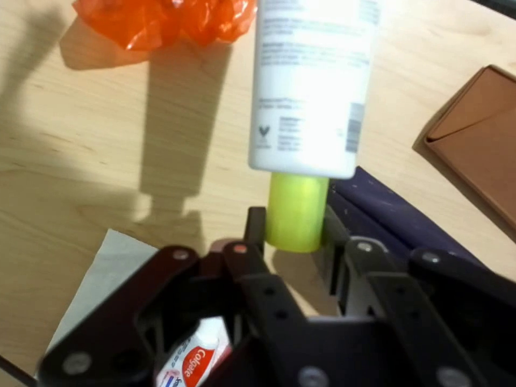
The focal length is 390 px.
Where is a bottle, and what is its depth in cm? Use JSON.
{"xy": [309, 113], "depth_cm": 14.0}
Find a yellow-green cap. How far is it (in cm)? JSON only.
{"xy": [296, 212], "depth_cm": 15.1}
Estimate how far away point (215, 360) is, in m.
0.307
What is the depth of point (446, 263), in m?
0.117
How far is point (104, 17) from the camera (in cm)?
22.1
